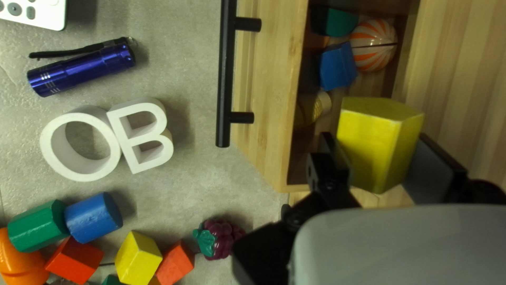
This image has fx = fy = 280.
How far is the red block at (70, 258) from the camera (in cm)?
28.0
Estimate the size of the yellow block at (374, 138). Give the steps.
Real size ≈ 5.3 cm
Edge pixels: (359, 187), (387, 98)
Size in pixels = √((387 − 359)² + (187 − 98)²) = 93 px
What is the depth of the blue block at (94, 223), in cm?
29.4
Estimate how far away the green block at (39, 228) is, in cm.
27.3
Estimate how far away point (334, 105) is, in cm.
33.1
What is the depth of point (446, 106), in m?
0.203
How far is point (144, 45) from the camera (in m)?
0.282
